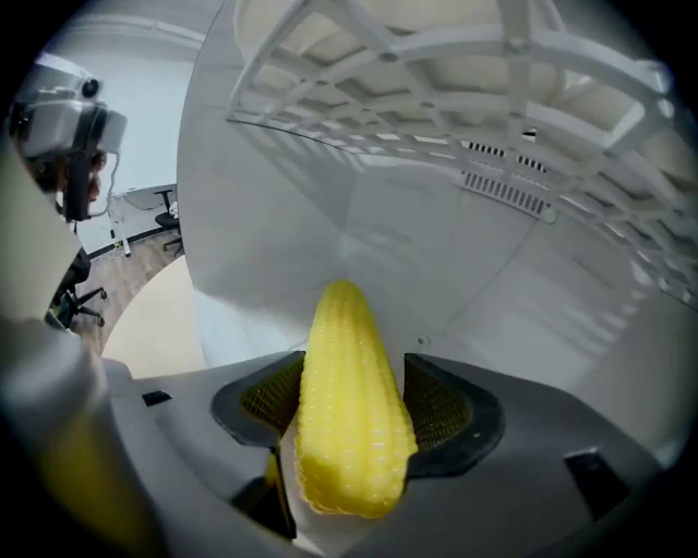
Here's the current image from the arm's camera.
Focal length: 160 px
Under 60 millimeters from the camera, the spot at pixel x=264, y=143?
Nope.
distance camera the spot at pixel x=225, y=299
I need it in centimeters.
13.7 centimeters.
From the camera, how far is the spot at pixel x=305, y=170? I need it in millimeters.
162 millimeters.
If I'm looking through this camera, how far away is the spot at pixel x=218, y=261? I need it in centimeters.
14.1 centimeters.
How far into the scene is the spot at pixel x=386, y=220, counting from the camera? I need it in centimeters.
19.8 centimeters.
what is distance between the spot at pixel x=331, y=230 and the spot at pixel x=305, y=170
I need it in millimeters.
89 millimeters.
